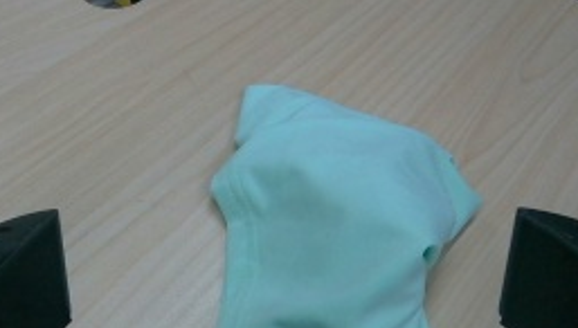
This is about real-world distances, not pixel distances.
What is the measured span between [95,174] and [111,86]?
65 mm

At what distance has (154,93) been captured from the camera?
28.9 cm

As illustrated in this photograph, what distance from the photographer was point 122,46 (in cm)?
31.0

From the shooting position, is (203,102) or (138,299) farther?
(203,102)

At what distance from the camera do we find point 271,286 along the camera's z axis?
0.19 m

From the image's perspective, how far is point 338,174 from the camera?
203 millimetres

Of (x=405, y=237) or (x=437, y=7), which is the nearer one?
(x=405, y=237)

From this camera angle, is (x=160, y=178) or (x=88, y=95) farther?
(x=88, y=95)

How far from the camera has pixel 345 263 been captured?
17.4 centimetres

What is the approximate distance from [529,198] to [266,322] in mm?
180

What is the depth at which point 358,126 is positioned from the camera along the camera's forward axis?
23.6 centimetres

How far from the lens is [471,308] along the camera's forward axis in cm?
23.5

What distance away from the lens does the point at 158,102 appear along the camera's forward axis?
28.5 cm

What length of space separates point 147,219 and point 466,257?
0.530ft

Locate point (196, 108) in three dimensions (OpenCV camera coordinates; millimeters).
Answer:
(-55, -32, 286)

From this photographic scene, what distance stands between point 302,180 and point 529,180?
154 millimetres

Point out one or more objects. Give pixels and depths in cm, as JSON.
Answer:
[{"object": "cloth", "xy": [331, 284], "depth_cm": 17.3}]

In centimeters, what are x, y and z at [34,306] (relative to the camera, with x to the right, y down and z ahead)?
(-4.2, 2.4, 7.7)
